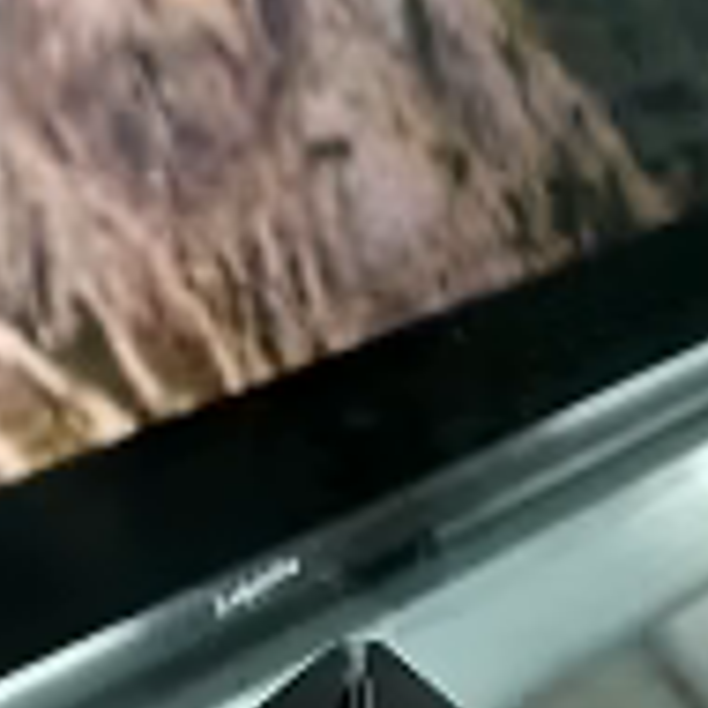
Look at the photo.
**Question:** what is distance of the spot at pixel column 197, row 11 to the camera
**Answer:** Approximately 45.4 centimetres

**Question:** What's the z-distance of the spot at pixel column 406, row 435 from the camera?
**Answer:** Approximately 48.6 centimetres

**Question:** Kindly provide the distance between the spot at pixel column 547, row 547 and the spot at pixel column 406, row 435.
**Answer:** Approximately 5.0 centimetres

**Question:** Order the spot at pixel column 547, row 547 and the spot at pixel column 48, row 681 by distance to the camera: which is closest?
**Answer:** The spot at pixel column 48, row 681

**Question:** please estimate depth for the spot at pixel column 70, row 175
**Answer:** Approximately 42.7 centimetres

